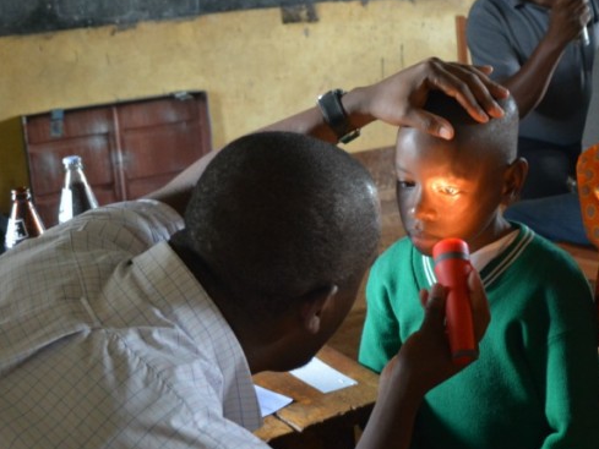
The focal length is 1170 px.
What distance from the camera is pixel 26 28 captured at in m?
5.21

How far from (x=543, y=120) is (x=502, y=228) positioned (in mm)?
2466

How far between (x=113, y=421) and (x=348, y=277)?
38 cm

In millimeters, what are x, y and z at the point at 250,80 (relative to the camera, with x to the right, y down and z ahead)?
(-235, -705, 5822)

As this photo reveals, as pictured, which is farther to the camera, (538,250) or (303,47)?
(303,47)

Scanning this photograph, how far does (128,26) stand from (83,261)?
13.3 feet

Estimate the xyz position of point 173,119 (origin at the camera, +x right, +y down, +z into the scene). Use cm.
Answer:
(-59, -50, 565)

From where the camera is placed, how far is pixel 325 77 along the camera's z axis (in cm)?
602

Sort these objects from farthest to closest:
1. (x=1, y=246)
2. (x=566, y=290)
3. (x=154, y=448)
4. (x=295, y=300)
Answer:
(x=1, y=246)
(x=566, y=290)
(x=295, y=300)
(x=154, y=448)

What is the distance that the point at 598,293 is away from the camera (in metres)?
1.92

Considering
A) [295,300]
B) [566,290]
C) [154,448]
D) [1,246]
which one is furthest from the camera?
[1,246]

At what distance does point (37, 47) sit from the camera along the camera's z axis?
17.3 ft

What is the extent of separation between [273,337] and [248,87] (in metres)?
4.41

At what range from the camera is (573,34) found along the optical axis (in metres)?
3.72

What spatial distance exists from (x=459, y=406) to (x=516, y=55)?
2.67 m

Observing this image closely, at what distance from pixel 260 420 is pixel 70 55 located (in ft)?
12.9

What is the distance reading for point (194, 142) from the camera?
18.8 ft

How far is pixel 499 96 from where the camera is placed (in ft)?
6.60

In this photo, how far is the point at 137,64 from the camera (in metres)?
5.51

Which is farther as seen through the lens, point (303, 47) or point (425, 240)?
point (303, 47)

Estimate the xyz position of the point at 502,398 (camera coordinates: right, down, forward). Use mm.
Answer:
(351, 301, 1983)

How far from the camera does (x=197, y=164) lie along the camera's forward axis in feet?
7.23
